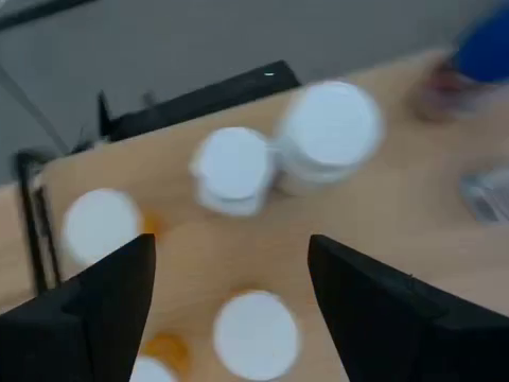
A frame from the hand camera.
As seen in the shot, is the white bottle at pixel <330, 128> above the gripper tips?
yes
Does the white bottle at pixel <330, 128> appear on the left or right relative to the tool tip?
right
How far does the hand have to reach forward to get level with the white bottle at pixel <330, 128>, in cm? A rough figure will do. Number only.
7
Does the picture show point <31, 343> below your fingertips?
yes
